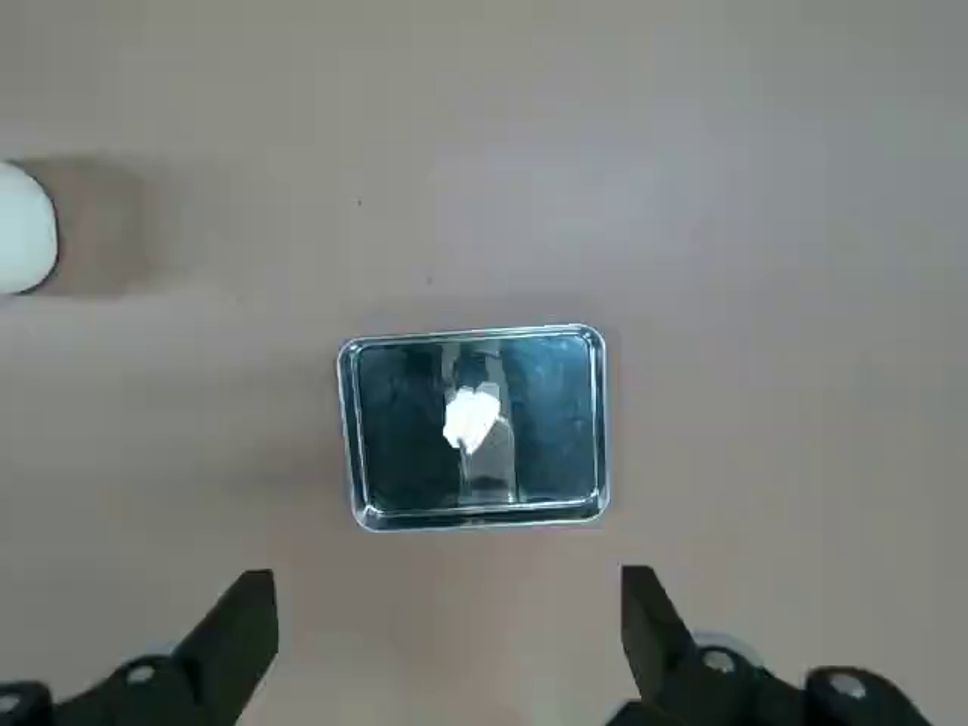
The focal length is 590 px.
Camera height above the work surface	58.5 centimeters.
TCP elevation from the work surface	44.0 centimeters.
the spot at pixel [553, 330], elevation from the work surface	0.0 centimeters.
